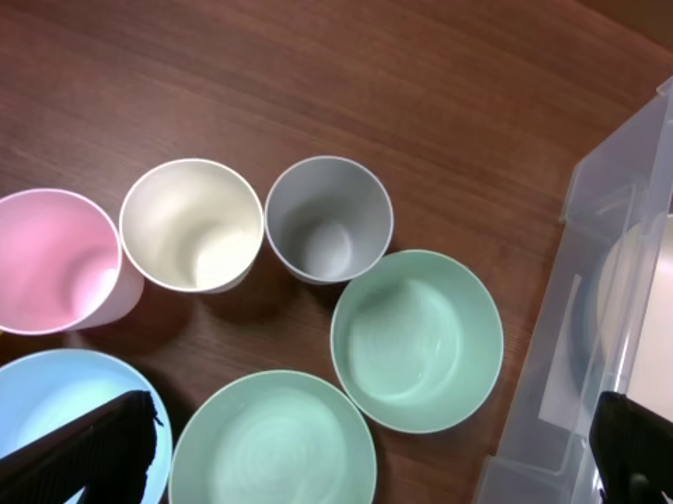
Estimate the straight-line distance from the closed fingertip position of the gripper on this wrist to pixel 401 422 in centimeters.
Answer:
21.9

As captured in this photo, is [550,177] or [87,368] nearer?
[87,368]

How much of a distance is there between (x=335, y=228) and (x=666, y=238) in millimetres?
280

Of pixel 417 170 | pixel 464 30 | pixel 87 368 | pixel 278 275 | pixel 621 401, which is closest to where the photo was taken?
pixel 621 401

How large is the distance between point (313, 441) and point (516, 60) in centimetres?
37.6

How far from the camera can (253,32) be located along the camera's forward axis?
39.0 cm

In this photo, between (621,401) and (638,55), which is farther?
(638,55)

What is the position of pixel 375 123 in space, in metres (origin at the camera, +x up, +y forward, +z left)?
(0.108, 0.382, -0.033)

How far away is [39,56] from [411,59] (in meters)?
0.295

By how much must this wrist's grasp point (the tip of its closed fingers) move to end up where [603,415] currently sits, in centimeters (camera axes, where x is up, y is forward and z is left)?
(0.1, -0.8, -4.6)

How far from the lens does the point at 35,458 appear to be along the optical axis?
6.9 centimetres

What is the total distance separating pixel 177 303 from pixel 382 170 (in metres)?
0.186

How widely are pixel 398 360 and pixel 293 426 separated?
88 millimetres

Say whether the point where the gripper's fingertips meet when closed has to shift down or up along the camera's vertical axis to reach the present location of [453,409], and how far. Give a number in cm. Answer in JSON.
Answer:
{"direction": "down", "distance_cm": 7.1}

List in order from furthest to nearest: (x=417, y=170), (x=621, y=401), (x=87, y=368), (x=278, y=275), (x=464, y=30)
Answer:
1. (x=464, y=30)
2. (x=417, y=170)
3. (x=278, y=275)
4. (x=87, y=368)
5. (x=621, y=401)

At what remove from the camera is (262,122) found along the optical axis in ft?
1.218

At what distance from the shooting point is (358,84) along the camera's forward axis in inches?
15.33

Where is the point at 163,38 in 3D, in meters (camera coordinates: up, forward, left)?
(0.173, 0.379, 0.139)

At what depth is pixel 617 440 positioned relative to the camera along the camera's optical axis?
8.1 cm

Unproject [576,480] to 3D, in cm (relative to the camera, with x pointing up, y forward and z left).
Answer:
(-11.8, 22.1, -12.3)

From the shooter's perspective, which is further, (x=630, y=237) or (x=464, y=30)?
(x=464, y=30)

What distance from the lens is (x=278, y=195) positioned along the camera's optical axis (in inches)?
11.19

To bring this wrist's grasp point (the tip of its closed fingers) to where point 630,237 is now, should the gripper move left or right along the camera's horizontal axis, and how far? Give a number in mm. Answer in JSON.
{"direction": "right", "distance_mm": 168}

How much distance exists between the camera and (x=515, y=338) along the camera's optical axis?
0.350 metres

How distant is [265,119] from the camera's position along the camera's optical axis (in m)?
0.372

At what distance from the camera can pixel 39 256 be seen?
295 mm

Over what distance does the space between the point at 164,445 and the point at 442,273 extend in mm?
211
